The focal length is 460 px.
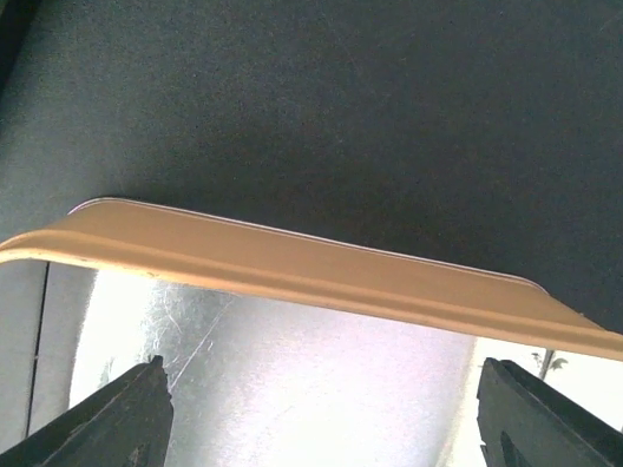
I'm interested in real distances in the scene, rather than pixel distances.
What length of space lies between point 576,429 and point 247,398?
127mm

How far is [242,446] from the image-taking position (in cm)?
17.4

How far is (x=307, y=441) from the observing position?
17.7cm

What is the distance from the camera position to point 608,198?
16.8 cm

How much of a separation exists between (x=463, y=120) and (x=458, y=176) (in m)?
0.02

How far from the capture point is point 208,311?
0.524 ft

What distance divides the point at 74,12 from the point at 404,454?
7.60 inches

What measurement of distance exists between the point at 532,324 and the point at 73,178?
0.14 meters

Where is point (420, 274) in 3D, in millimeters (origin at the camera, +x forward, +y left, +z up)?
(141, -33, -12)

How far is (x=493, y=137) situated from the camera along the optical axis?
0.16 m

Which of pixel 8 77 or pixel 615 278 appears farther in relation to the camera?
pixel 615 278

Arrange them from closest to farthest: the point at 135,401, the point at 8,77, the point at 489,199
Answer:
1. the point at 135,401
2. the point at 8,77
3. the point at 489,199

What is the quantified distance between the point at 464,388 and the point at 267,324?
0.08 meters

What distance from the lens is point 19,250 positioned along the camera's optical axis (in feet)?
0.30

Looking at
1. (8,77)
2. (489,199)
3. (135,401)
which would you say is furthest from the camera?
(489,199)

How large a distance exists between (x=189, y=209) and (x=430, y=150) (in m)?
0.08

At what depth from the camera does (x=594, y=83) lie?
157 mm

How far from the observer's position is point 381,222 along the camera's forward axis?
160mm

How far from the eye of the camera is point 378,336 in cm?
17.0

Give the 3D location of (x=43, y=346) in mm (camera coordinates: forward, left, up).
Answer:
(156, 91, -38)

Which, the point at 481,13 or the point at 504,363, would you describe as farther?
the point at 481,13

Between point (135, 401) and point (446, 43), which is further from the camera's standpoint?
point (446, 43)

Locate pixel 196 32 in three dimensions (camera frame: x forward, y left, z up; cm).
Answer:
(13.9, 3.5, 6.1)
